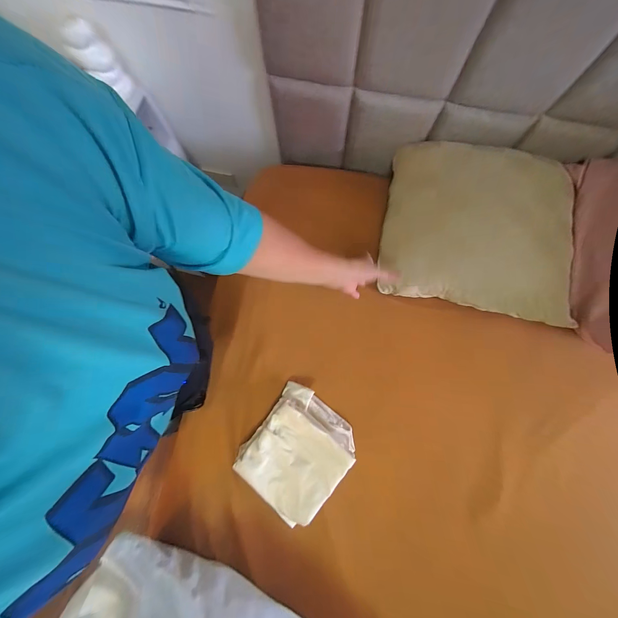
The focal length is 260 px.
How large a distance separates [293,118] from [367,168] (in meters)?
0.23

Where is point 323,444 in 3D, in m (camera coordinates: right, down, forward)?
(0.029, 0.266, 0.516)

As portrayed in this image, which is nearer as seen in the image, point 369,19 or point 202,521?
point 369,19

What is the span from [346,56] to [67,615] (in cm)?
110.2

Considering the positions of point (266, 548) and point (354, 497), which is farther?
point (354, 497)

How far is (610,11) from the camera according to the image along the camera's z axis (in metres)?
0.38

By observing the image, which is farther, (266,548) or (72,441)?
(266,548)

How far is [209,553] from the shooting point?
51.2 cm

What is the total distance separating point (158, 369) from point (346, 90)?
0.68 metres

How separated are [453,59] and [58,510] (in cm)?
79.9

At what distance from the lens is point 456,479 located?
1.986 ft

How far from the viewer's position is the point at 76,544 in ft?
0.62

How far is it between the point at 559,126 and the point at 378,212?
0.39m

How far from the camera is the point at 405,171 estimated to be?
628 millimetres

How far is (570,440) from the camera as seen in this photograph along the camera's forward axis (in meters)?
0.58

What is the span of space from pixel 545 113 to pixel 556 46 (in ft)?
0.45

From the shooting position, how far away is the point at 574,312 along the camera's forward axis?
55.9 cm

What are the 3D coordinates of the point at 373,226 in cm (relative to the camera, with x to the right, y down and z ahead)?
(17.4, -22.1, 71.0)

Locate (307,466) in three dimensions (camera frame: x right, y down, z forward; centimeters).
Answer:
(-0.2, 31.0, 51.9)

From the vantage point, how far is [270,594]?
486mm

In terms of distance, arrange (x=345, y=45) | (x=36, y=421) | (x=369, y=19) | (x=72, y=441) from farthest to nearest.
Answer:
(x=345, y=45), (x=369, y=19), (x=72, y=441), (x=36, y=421)

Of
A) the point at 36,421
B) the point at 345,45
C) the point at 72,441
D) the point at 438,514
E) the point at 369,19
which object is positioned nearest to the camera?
the point at 36,421

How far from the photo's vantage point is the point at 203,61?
0.60m
